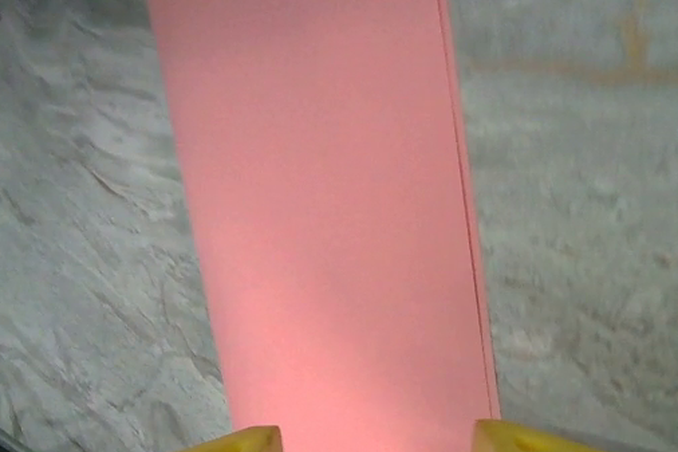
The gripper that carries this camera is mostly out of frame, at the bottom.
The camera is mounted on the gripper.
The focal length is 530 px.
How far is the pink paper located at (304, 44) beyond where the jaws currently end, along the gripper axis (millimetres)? Roughly 66mm ahead of the tips.
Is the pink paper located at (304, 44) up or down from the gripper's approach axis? It's up in the gripper's frame.
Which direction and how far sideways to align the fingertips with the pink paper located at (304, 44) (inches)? Just about 0.7in to the left.
